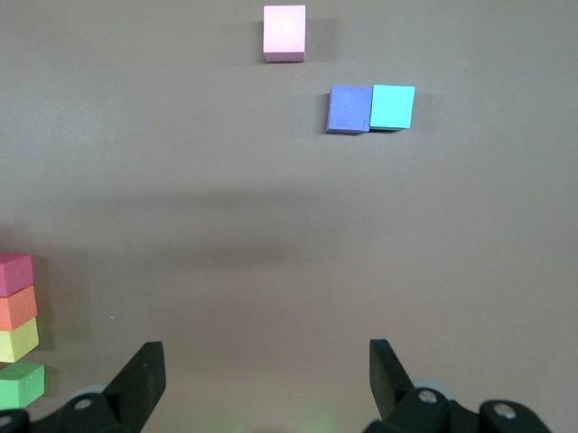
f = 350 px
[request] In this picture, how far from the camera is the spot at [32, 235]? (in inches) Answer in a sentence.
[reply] In camera coordinates, the spot at [32, 235] has a depth of 25.0 in.
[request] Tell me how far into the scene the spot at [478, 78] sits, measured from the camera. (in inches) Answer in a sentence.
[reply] Measured from the camera, the spot at [478, 78] is 21.3 in away.
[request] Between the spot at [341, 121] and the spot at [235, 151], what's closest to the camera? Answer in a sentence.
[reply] When the spot at [341, 121] and the spot at [235, 151] are compared by distance to the camera, the closer is the spot at [341, 121].
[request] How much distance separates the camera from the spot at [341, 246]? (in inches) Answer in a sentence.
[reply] The estimated depth of the spot at [341, 246] from the camera is 23.9 in.
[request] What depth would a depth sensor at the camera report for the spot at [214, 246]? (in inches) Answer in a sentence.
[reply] In this image, the depth of the spot at [214, 246] is roughly 24.4 in.
